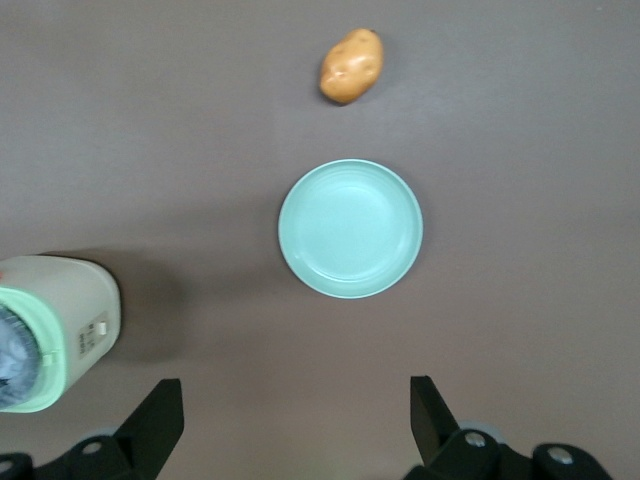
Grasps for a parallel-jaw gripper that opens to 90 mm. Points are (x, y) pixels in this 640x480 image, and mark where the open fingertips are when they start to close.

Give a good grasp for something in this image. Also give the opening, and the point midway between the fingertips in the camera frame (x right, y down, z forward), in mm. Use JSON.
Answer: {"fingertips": [[330, 41], [373, 96]], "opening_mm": 87, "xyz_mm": [36, -220, 493]}

